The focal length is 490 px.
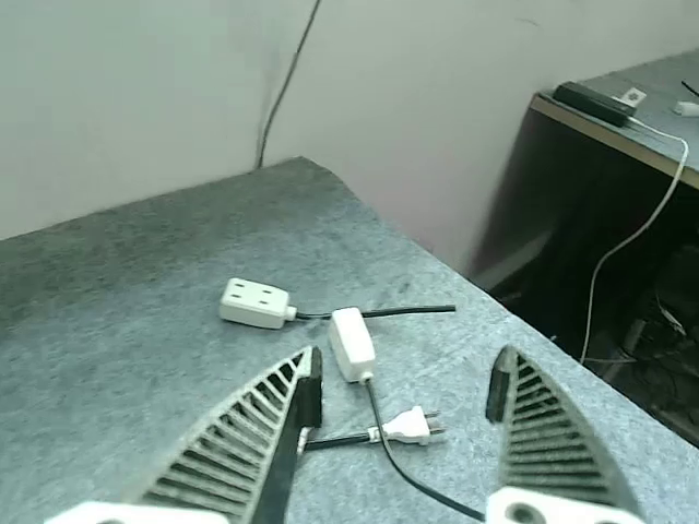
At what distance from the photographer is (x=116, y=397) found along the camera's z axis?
323 mm

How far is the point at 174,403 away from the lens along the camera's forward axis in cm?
32.7

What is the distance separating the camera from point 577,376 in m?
0.40

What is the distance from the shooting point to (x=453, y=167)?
0.87 metres

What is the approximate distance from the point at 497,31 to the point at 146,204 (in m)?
0.54

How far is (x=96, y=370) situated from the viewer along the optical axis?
0.34 metres

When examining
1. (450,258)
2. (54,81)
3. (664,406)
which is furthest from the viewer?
(664,406)

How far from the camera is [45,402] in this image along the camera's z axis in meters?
0.31

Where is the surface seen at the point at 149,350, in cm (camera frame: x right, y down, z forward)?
(-15.2, 6.3, 35.4)

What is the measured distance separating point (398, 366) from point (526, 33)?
627 millimetres

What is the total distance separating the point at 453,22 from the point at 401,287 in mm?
390

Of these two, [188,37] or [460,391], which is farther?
[188,37]

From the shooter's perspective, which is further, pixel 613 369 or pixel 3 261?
pixel 613 369

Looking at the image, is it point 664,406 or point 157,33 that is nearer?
point 157,33

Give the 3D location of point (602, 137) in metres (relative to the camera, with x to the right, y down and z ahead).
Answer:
(0.429, -0.225, 0.881)

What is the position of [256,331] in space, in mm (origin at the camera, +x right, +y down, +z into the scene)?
(-82, 53, 384)

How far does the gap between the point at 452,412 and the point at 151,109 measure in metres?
0.35

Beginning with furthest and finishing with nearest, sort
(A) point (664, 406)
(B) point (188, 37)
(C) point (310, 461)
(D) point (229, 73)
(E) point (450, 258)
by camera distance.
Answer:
(A) point (664, 406), (E) point (450, 258), (D) point (229, 73), (B) point (188, 37), (C) point (310, 461)

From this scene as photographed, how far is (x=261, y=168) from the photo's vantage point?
557mm

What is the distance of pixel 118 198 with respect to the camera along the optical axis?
46.1cm

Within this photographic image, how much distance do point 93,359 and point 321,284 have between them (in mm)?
183

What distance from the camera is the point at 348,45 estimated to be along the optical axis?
21.25 inches

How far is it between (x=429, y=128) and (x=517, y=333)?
1.368 feet
